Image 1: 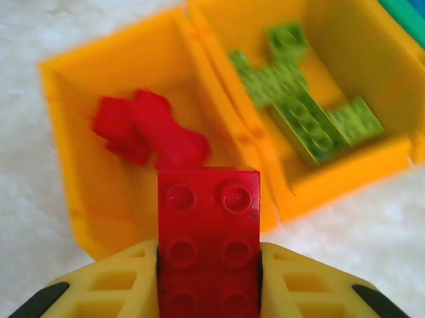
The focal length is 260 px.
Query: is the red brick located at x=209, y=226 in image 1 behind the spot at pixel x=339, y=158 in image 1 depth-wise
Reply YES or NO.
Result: NO
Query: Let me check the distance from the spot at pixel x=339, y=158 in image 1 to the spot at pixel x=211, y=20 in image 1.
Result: roughly 15.3 centimeters
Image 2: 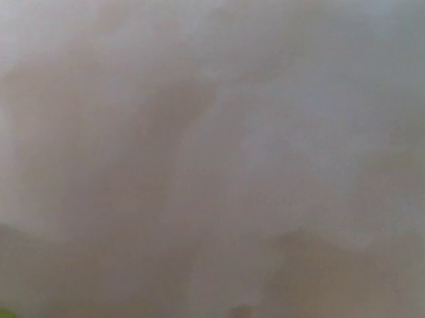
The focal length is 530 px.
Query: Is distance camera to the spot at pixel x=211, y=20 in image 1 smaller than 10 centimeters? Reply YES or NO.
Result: NO
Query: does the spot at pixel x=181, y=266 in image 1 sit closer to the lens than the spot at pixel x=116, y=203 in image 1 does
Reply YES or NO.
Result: YES
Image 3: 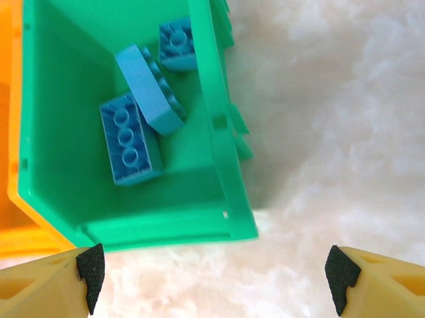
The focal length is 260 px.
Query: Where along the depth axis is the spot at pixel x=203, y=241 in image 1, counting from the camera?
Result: roughly 7.9 centimeters
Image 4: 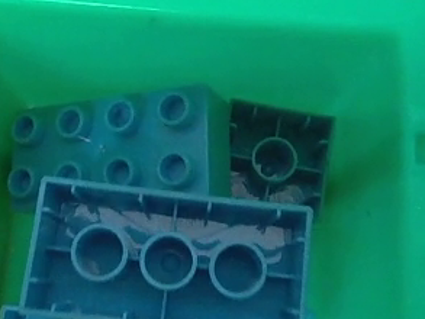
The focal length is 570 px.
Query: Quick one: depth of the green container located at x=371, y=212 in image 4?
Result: roughly 13.2 centimeters
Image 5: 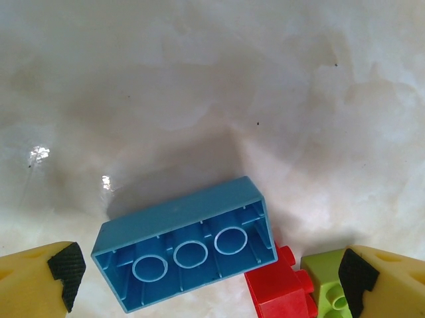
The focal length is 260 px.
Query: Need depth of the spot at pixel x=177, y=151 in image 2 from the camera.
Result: roughly 10.5 centimeters
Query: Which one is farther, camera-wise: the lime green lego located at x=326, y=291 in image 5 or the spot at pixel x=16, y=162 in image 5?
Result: the lime green lego located at x=326, y=291 in image 5
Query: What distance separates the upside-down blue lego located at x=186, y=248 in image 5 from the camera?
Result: roughly 10.4 centimeters
